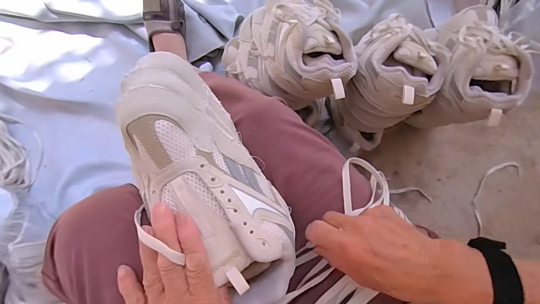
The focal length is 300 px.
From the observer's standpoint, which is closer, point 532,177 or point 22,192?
point 22,192

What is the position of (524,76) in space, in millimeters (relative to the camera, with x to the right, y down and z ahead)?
(393, -116, 445)

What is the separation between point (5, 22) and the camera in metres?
0.733

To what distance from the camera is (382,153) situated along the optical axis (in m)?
0.714

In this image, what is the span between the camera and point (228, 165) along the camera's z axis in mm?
288

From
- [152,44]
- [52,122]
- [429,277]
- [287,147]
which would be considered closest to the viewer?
[429,277]

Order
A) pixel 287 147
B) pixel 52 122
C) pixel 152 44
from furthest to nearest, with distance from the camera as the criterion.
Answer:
pixel 52 122 > pixel 152 44 > pixel 287 147

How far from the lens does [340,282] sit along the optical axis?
1.098 ft

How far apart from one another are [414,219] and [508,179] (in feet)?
0.887

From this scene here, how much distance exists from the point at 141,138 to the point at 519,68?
548 mm

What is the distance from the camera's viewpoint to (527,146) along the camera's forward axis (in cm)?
74.5

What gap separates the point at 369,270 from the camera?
0.253 meters

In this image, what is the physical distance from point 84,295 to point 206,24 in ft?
1.941

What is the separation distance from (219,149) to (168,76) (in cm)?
8.8

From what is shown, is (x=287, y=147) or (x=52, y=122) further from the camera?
(x=52, y=122)

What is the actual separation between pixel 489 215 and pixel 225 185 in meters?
0.727

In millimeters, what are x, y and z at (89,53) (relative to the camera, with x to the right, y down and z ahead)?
(-435, -237, 739)

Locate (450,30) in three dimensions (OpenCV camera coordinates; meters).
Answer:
(0.331, -0.222, 0.535)

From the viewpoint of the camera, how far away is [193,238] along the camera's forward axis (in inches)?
9.86

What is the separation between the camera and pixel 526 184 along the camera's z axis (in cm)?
71.7

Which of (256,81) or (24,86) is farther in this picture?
(24,86)

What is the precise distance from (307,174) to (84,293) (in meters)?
0.242

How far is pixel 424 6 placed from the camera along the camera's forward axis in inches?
31.36
